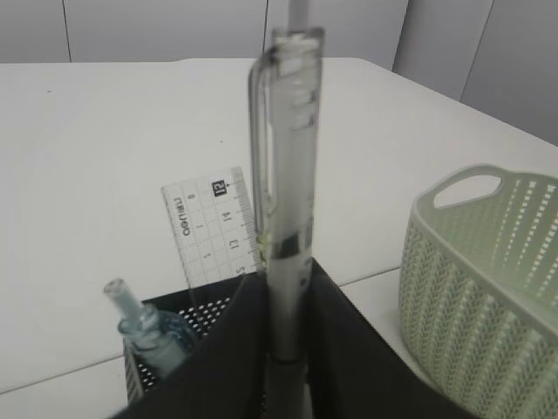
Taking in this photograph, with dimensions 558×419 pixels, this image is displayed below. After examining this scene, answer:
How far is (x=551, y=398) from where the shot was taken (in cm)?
18.3

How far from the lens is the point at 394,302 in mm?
307

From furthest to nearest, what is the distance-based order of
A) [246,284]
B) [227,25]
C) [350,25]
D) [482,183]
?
[350,25] → [227,25] → [482,183] → [246,284]

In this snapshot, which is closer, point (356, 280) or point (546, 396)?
point (546, 396)

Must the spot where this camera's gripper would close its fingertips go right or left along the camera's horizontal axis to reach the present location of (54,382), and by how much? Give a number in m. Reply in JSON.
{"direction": "left", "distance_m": 0.118}

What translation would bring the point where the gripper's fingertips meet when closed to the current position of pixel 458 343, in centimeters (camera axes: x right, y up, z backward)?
(9.1, -4.6, -10.6)

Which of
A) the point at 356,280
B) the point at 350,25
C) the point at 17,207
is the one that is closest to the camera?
the point at 356,280

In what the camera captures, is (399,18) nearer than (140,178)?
No

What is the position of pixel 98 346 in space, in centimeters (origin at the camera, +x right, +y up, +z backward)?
(-10.3, -8.6, -24.6)

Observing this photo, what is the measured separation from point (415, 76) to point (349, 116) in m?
0.658

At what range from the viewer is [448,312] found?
23.0cm

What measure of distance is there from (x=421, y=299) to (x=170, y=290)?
0.528 feet

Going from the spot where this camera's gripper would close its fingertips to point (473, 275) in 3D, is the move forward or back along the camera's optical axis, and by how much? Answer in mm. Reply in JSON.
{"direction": "forward", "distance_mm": 86}

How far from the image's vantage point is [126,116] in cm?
53.2

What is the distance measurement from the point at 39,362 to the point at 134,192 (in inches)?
7.12

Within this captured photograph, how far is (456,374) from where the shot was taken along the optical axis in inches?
9.19

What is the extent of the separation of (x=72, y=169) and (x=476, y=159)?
0.475 metres

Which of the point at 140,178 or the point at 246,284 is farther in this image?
the point at 140,178

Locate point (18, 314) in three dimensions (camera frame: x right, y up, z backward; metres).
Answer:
(-0.156, -0.071, -0.259)

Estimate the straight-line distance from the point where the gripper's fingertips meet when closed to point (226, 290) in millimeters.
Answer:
44

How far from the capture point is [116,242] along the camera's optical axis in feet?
1.070

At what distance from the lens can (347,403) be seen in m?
0.065

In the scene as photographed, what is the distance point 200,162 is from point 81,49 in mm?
488

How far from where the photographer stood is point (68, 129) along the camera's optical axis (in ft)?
1.573

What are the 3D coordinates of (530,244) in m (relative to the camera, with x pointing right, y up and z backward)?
(0.187, -0.037, -0.323)

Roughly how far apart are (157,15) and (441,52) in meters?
0.713

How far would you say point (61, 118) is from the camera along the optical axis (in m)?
0.504
